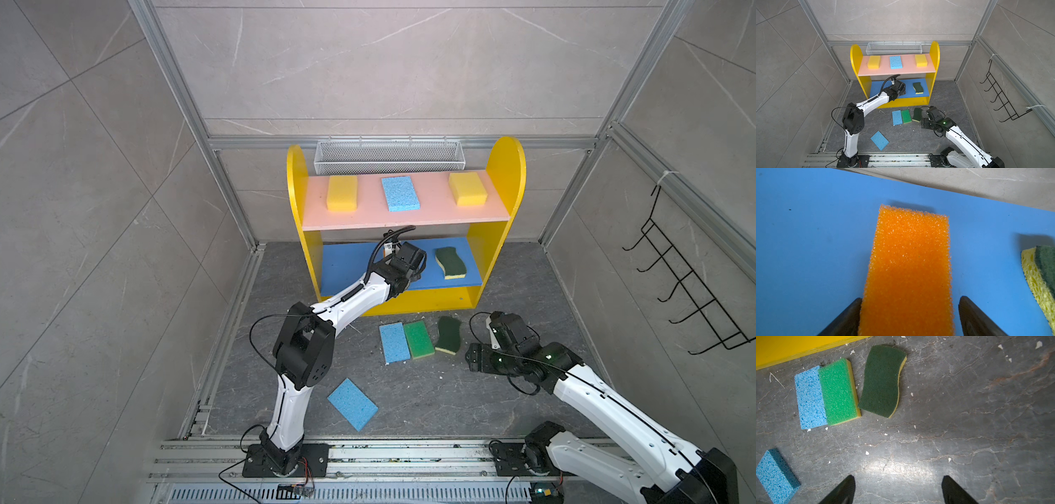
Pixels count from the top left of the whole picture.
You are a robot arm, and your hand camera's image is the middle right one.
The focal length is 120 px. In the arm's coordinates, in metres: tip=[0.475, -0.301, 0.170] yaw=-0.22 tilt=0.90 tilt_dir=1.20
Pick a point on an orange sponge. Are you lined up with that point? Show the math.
Orange sponge: at (911, 265)
Where the gripper would land if lowered straight down: (907, 304)
Offset right in the image ≈ -0.001 m
Offset up in the image ≈ 0.028 m
Image right, in the arm's axes = (cos(yaw), sin(yaw)) = (cos(-0.22), sin(-0.22)) = (0.976, -0.218)
Image up, in the arm's axes = (-sin(yaw), cos(yaw)) = (0.218, 0.976)
Move = offset right × image right + offset up × image up = -0.001 × (0.976, -0.218) + 0.028 × (0.218, 0.976) = (0.005, 0.028) m
Goal = tip + move = (0.475, -0.301) + (0.005, 0.028) = (0.480, -0.273) m
Distance to move = √(0.005² + 0.028²) = 0.028 m
Lined up (within 0.02 m)? 0.028 ≥ 0.02, so no
